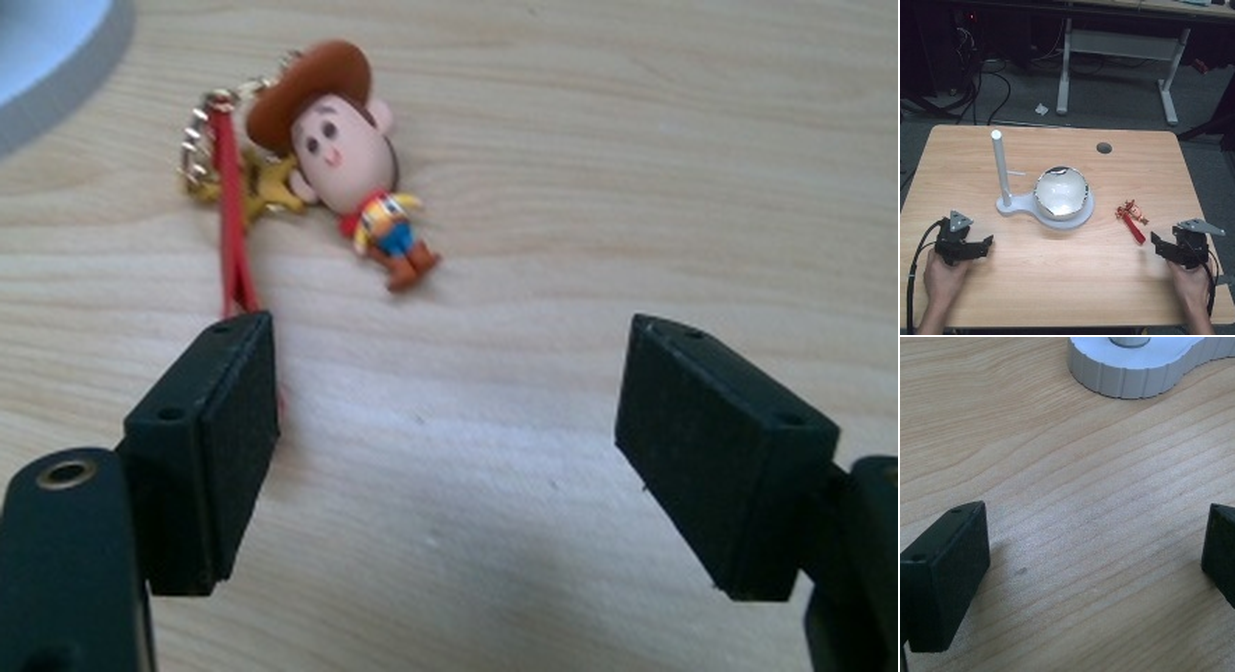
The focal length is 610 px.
The red strap located at (231, 234) lies at roughly 150 mm from the camera.
A string stretched from point (821, 295) to the cowboy figure keychain located at (349, 170) would measure 130 mm.
By my estimate, point (890, 323) is 166 mm from the camera.
From the lens, point (621, 79) is about 218 mm away.
